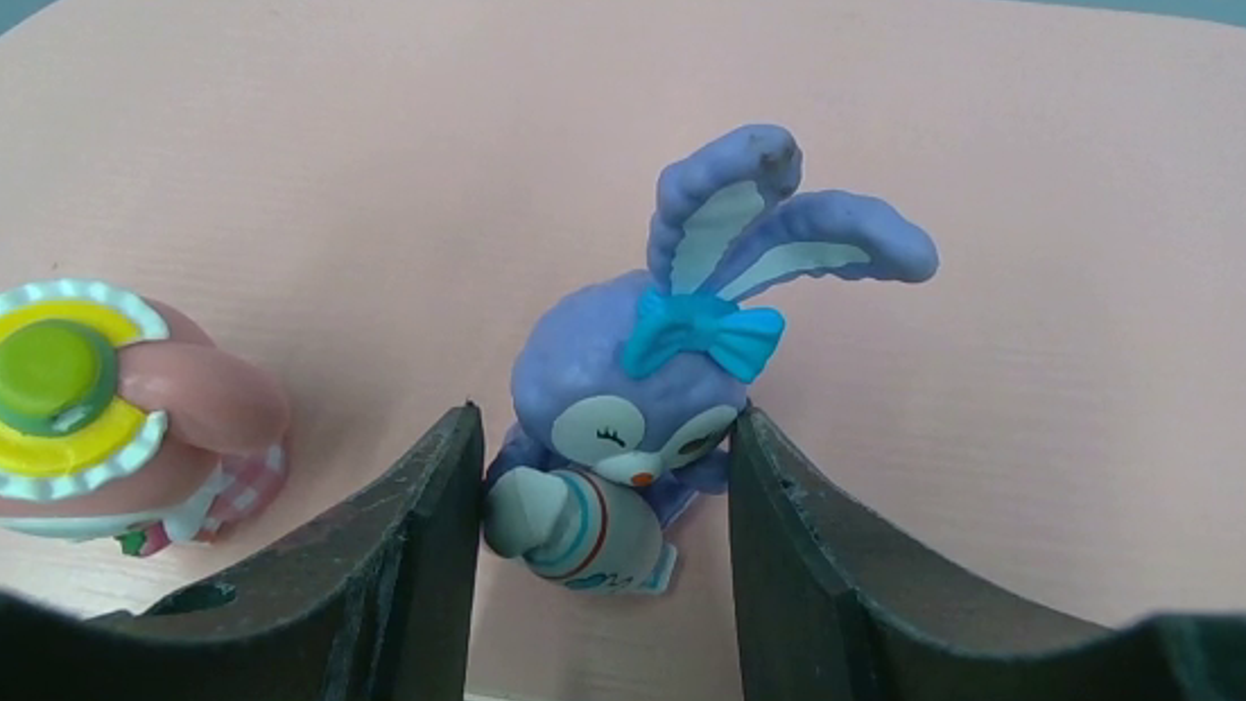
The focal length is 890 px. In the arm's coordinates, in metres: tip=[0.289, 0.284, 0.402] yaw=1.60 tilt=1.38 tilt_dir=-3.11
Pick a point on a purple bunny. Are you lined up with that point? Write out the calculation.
Purple bunny: pixel (656, 376)
Going straight down, the gripper lands at: (610, 423)
Offset right in the image ≈ 0.008 m
Offset up in the image ≈ -0.003 m
Image right, in the arm's axes = (cos(yaw), sin(yaw)) = (cos(1.60), sin(1.60)) = (-0.029, 1.000)
Image up, in the arm's axes = (-sin(yaw), cos(yaw)) = (-1.000, -0.029)
Move = offset right × image right + offset up × image up = 0.008 × (-0.029, 1.000) + (-0.003) × (-1.000, -0.029) = (0.003, 0.008) m
New position = tip + move = (0.289, 0.284) + (0.003, 0.008) = (0.292, 0.292) m
Length of the move = √(0.003² + 0.008²) = 0.009 m
Lined up (within 0.02 m)? 0.009 < 0.02, so yes
